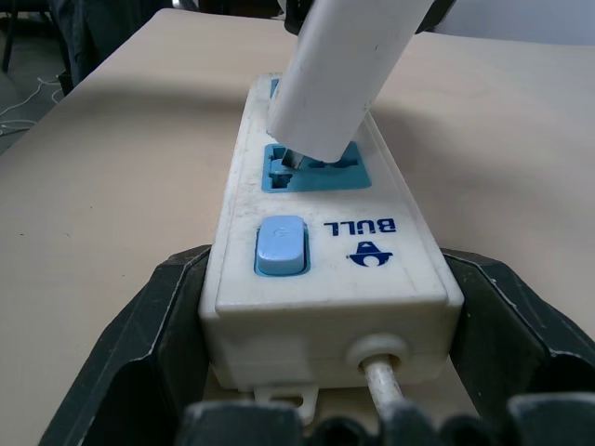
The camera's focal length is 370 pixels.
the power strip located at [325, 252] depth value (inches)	3
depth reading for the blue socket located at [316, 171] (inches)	4
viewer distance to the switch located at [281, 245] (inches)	3
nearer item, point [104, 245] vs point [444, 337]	point [444, 337]
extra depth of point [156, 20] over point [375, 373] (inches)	14
